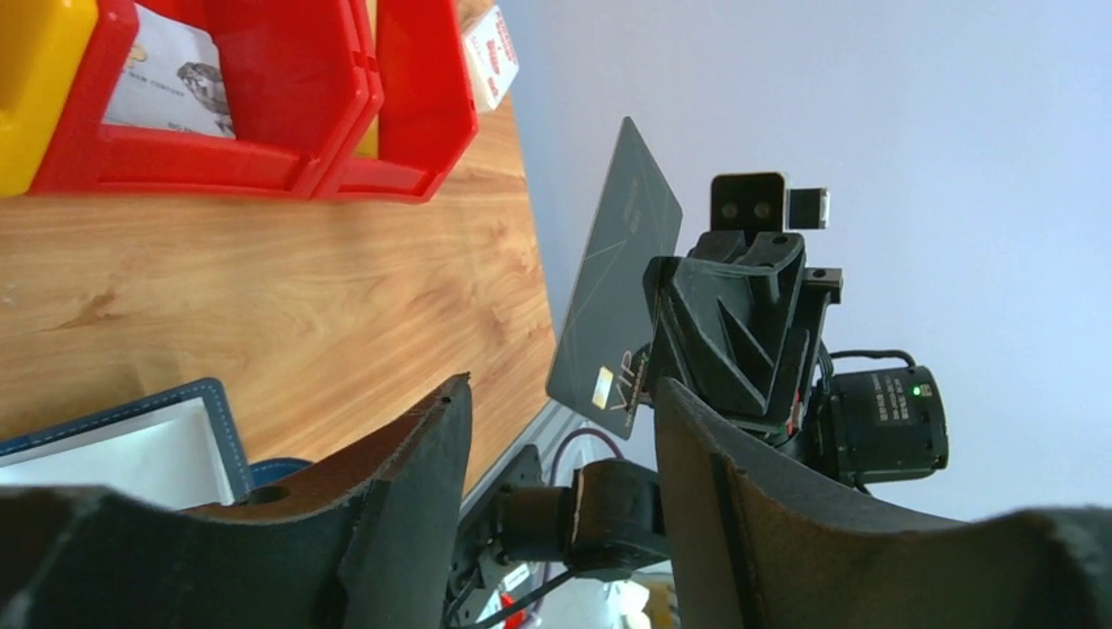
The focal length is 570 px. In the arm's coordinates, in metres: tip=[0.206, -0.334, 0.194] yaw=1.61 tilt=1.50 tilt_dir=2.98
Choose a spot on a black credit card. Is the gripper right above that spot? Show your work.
Black credit card: at (595, 374)
Spot straight below the gripper: (560, 386)
Error right in the picture ≈ 0.010 m
Error up in the picture ≈ 0.007 m
Picture right, in the arm's axes = (cos(yaw), sin(yaw)) = (cos(1.61), sin(1.61)) = (-0.039, 0.999)
Picture up, in the arm's axes = (-sin(yaw), cos(yaw)) = (-0.999, -0.039)
Move = error right × picture right + error up × picture up = 0.010 × (-0.039, 0.999) + 0.007 × (-0.999, -0.039) = (-0.007, 0.010) m
New position = tip + move = (0.206, -0.334) + (-0.007, 0.010) = (0.199, -0.324) m
Length of the move = √((-0.007)² + 0.010²) = 0.012 m
Lined up (within 0.02 m)? 0.012 < 0.02, so yes
